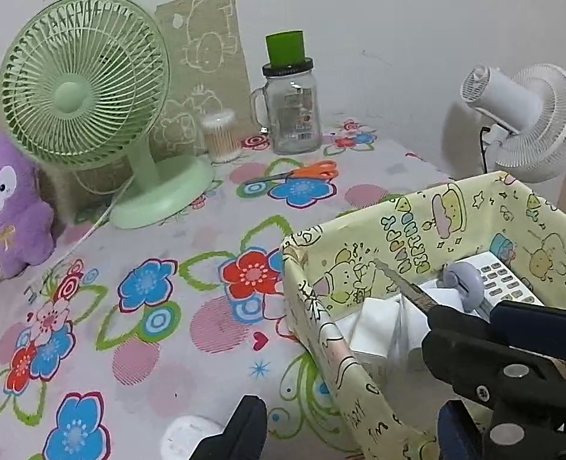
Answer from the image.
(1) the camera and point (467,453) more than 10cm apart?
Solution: no
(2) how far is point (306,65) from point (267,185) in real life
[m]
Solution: roughly 0.179m
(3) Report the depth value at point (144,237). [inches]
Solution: roughly 17.8in
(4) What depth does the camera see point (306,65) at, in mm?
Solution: roughly 479mm
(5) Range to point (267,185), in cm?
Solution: roughly 49.0cm
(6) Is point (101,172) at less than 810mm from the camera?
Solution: yes
